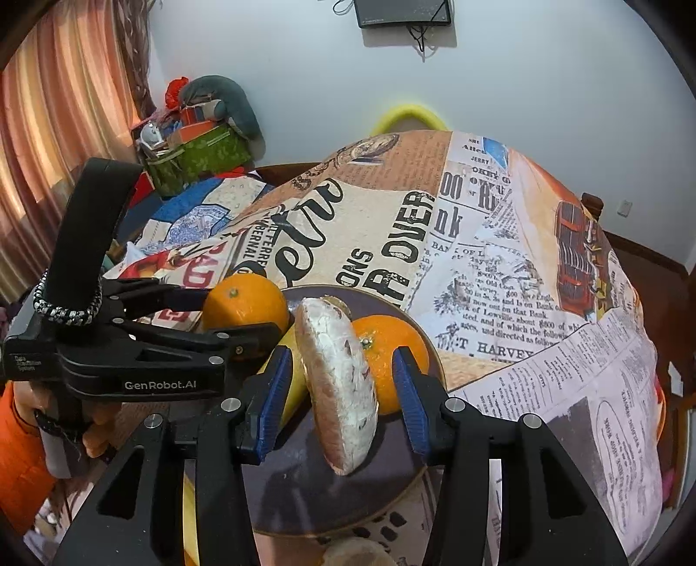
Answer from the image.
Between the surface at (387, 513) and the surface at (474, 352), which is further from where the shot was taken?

The more distant is the surface at (474, 352).

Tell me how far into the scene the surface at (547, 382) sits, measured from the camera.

About 0.144 metres.

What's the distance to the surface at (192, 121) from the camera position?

Roughly 1.148 metres.

